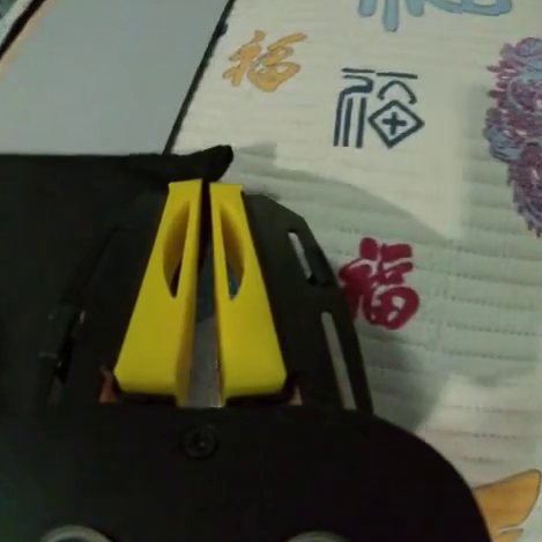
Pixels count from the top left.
| range to pixel 369,193 | 20.8 cm |
| depth of pixel 224,56 | 25.8 cm |
| measured depth of pixel 267,155 | 23.0 cm |
